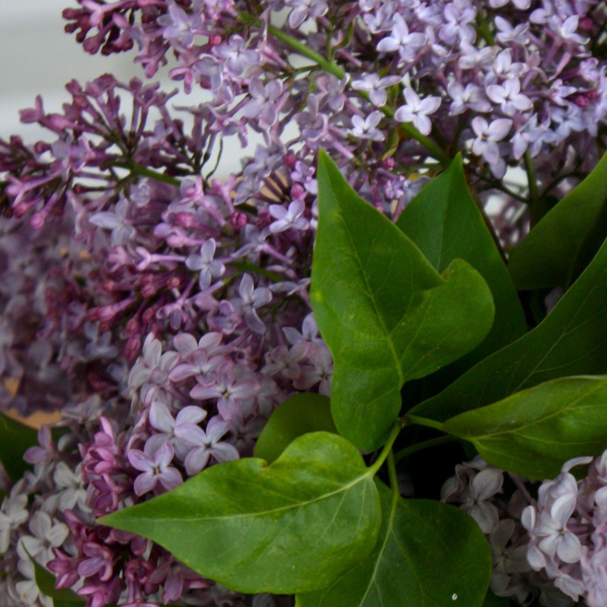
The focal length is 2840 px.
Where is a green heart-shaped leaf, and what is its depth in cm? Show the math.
Pixel: (382, 308)
Edge pixels: (325, 154), (386, 440)
Apparent size = √((386 - 325)² + (440 - 154)²) = 292 px
True size ≈ 7.5 cm
Depth = focal length · true size / apparent size = 2840 · 7.5 / 292 = 72.9 cm
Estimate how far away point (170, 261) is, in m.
0.780
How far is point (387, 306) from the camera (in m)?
0.736
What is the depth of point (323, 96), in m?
0.774
